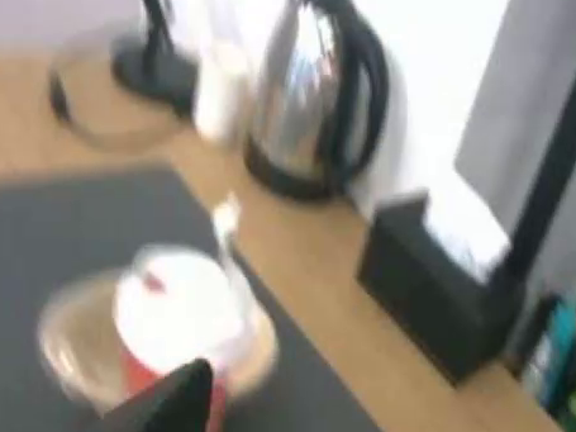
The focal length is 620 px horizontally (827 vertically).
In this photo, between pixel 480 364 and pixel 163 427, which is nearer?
pixel 163 427

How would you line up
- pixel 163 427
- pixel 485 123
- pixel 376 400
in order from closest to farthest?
pixel 163 427
pixel 376 400
pixel 485 123

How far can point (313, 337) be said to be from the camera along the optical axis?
0.78m

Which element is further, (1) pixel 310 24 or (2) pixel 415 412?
(1) pixel 310 24

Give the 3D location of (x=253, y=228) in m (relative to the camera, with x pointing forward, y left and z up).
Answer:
(0.910, 0.045, -0.015)

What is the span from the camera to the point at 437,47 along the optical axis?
90.1 cm

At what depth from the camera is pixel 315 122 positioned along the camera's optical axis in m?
0.95

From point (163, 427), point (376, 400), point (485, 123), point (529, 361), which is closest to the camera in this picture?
point (163, 427)

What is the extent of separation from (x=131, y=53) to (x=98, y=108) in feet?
0.45

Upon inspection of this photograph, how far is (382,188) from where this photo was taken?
1016 millimetres

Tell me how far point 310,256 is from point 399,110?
22.8cm

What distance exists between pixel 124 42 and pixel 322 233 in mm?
435

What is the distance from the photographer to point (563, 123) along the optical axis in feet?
2.81

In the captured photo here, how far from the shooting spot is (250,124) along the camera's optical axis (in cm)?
105.9

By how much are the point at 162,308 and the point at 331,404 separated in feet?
1.06

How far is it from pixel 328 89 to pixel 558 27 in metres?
0.35

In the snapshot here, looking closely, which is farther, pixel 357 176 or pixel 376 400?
pixel 357 176

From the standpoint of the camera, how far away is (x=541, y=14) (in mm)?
845

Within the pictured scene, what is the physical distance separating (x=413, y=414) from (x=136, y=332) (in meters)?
0.42

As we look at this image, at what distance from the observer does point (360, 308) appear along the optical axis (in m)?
0.86

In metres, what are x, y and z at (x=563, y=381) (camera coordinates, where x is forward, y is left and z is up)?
(1.190, -0.574, -0.257)

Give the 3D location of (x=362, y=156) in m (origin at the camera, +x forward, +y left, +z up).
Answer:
(0.940, -0.115, 0.067)

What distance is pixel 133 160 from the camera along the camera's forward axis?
0.94 meters
